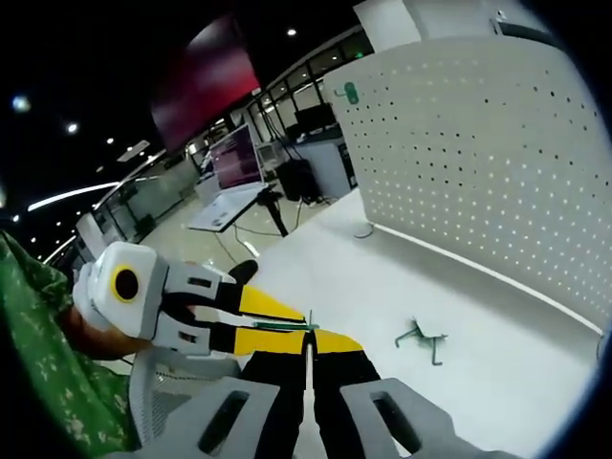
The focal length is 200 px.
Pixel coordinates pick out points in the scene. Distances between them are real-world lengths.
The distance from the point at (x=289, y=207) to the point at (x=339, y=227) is 239.9 centimeters.
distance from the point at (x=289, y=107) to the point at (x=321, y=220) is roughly 520.4 centimeters
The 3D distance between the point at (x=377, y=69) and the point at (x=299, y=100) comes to 504.0 centimeters.
